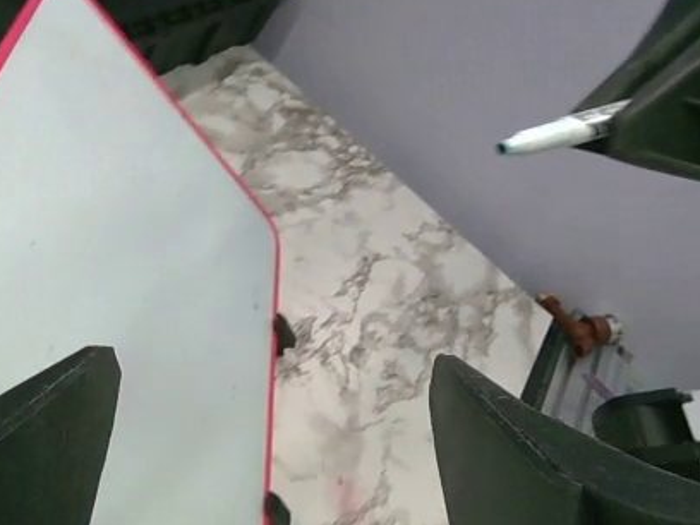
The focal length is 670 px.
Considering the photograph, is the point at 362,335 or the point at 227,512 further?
the point at 362,335

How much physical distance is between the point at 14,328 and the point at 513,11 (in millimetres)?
634

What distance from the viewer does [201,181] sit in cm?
50.7

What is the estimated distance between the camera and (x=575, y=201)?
80.3 centimetres

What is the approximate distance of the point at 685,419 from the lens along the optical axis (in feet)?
1.716

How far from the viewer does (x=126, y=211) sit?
0.400 m

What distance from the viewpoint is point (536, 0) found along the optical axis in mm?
731

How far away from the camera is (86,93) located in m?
0.406

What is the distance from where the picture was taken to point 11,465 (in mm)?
92

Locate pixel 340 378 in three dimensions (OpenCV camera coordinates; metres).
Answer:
(-0.009, 0.099, 0.574)

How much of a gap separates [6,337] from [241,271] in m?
0.243

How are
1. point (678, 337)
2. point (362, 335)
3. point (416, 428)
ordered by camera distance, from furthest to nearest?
point (678, 337), point (362, 335), point (416, 428)

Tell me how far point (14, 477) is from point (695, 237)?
797 mm

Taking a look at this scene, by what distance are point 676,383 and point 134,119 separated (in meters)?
0.720

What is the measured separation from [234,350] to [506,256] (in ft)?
1.579

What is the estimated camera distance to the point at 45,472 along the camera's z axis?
105mm

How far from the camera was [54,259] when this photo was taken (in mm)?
327

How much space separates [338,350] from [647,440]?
0.832ft

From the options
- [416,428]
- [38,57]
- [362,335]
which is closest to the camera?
[38,57]

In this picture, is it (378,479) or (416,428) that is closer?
(378,479)

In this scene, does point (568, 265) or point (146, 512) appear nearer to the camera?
point (146, 512)

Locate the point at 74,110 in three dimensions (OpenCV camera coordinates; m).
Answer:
(-0.163, -0.090, 0.388)

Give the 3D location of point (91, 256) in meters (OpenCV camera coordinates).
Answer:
(-0.141, -0.003, 0.356)
